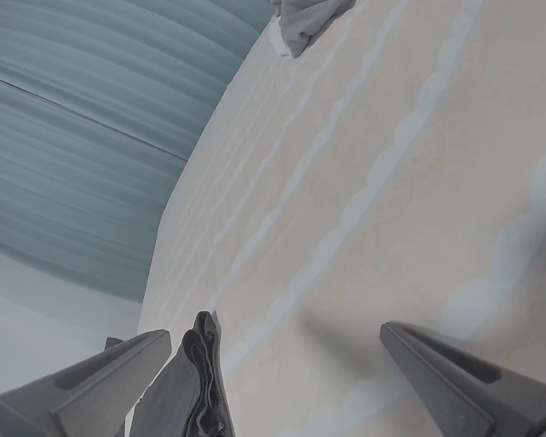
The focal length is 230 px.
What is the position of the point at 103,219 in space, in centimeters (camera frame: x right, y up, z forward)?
(-134.1, -0.9, 156.4)

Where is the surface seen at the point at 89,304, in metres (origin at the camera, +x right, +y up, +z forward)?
(-1.762, -0.828, 1.766)

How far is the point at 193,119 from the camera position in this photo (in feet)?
4.59

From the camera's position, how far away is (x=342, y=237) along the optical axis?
12.6 cm

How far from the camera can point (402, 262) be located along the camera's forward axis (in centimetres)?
9.1

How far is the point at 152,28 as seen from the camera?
1025 mm

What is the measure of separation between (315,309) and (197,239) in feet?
1.00

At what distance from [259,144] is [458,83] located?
0.777 feet

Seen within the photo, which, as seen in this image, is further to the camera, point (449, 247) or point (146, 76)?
point (146, 76)

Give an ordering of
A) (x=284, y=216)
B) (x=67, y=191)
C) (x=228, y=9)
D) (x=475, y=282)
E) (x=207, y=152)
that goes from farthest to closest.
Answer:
(x=67, y=191), (x=228, y=9), (x=207, y=152), (x=284, y=216), (x=475, y=282)

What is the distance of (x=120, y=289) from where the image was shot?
1956mm

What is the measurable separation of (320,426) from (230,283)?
0.15 meters

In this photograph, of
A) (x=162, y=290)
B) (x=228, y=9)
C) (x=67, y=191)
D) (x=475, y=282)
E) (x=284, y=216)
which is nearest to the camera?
(x=475, y=282)

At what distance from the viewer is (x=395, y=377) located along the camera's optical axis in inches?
2.86

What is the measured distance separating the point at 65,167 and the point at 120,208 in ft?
1.69

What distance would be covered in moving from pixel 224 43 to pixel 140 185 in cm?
111.8

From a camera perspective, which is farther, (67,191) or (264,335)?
(67,191)

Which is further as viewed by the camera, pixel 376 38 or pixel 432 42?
pixel 376 38

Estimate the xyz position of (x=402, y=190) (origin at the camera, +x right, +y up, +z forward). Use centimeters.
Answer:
(6.3, 1.4, 10.3)

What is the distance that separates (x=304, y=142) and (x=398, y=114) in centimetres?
9.1

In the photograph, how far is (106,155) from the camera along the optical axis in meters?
1.34

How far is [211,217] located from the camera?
0.36 m

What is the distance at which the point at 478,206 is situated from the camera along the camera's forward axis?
0.07 meters
